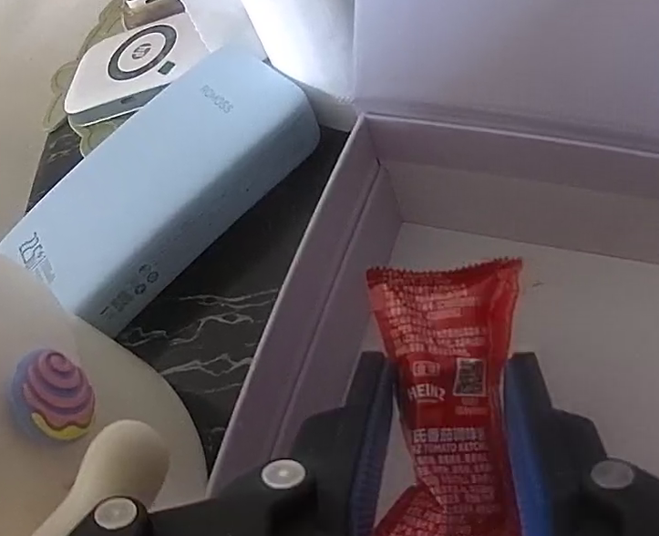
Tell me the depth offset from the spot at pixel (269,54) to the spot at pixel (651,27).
-103mm
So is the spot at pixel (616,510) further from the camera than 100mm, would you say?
no
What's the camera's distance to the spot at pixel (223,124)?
204mm
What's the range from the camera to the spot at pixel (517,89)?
128mm
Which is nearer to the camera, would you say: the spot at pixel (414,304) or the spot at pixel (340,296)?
the spot at pixel (414,304)
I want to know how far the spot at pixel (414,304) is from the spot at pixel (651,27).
85mm
